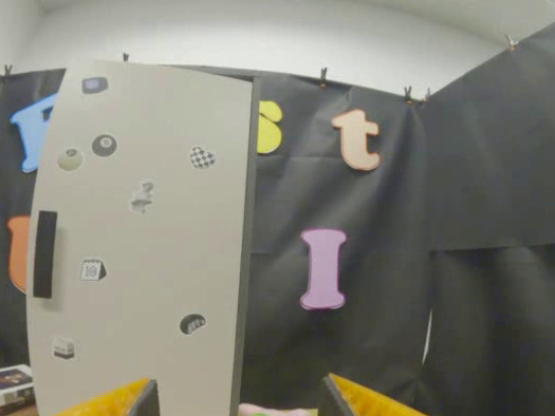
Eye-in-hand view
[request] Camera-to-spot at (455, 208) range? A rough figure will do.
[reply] about 1.2 m
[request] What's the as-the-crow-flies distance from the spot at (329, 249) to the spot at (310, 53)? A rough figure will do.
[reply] about 1.1 m
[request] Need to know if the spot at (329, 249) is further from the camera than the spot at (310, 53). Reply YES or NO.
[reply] NO
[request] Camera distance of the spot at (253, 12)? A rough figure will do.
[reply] about 1.6 m
